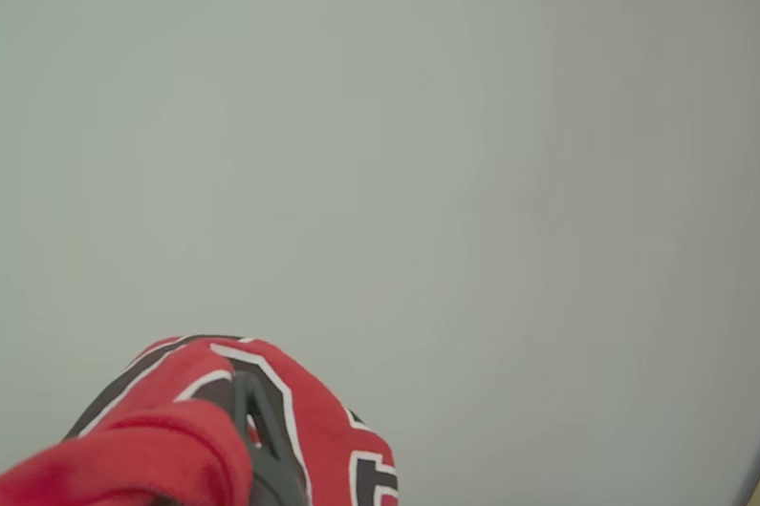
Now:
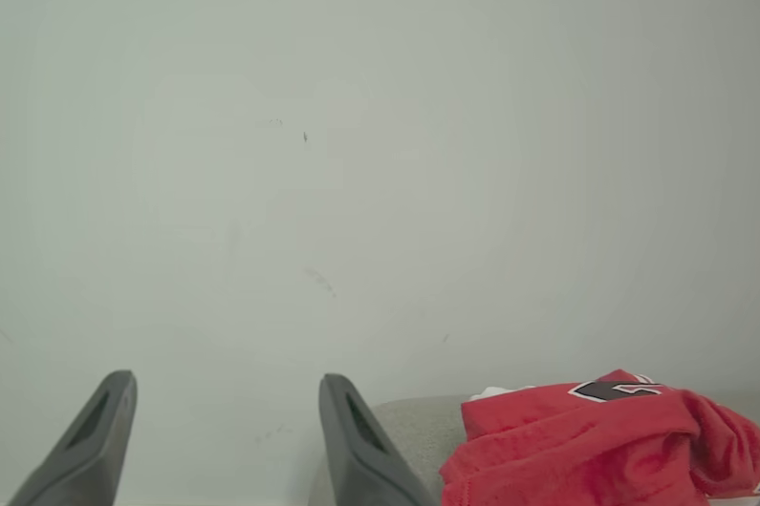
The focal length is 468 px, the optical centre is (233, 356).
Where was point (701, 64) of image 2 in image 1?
[389, 273]
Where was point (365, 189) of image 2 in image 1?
[45, 351]
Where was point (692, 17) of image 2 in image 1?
[382, 229]
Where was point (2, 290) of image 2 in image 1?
out of view
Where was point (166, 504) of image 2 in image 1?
out of view
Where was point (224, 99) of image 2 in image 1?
out of view
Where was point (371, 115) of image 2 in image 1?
[51, 270]
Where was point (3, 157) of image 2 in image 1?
out of view
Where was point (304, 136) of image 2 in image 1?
out of view
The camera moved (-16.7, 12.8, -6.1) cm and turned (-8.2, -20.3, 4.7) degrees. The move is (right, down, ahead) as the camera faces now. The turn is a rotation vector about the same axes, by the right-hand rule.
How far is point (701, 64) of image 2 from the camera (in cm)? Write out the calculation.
In image 1: (389, 273)
Lens distortion: too large to triangulate
Depth by eye: about 44.8 cm
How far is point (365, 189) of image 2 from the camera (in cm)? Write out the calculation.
In image 1: (45, 351)
Lens distortion: small
Corrected for the turn = (45, 351) rotated by (8.2, 20.3, -4.7) degrees = (217, 294)
Parallax in x = 217 - 365 = -148 px
Pixels from centre = 217 - 233 = -16 px
Depth = (focal length * move right - pixels from centre * move ahead) / parallax = (468 * (-16.7) - (-16) * (-6.1)) / (-148) = (-7815.6 - 97.6) / (-148) = -7913.2 / (-148) = 53.5 cm
